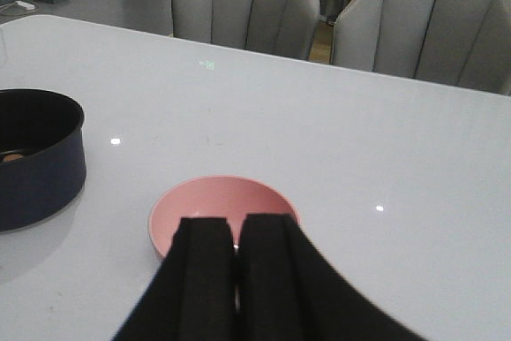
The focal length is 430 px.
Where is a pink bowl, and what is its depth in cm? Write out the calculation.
Pixel: (229, 197)
Endpoints: (148, 222), (286, 199)
Size in pixels = sqrt((286 - 148)^2 + (222 - 199)^2) = 140 px
Actual size: about 13.3 cm
Distance from the camera = focal length * actual size / size in pixels = 430 * 13.3 / 140 = 40.9 cm
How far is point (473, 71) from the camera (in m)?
1.119
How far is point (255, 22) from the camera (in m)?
1.384
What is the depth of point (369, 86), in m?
0.807
